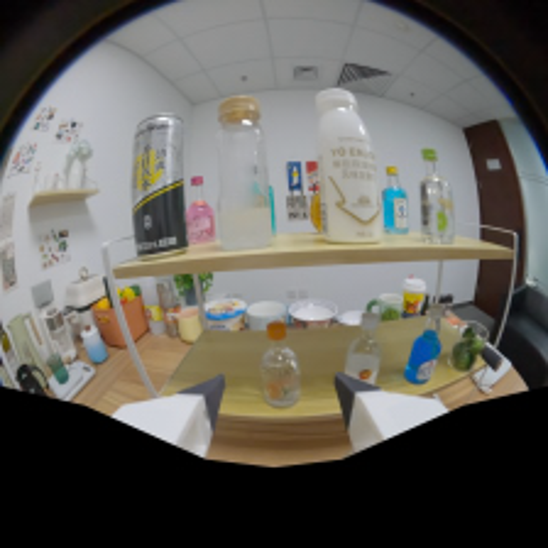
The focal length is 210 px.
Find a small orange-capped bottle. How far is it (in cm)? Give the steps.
Location: (280, 373)
Endpoints: (262, 364), (297, 364)
Size in pixels = 297 - 262 = 35 px
Real size ≈ 3.3 cm
Depth = focal length * real size / size in pixels = 210 * 3.3 / 35 = 19.8 cm
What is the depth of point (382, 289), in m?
2.018
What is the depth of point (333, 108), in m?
0.135
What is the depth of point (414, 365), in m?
0.194
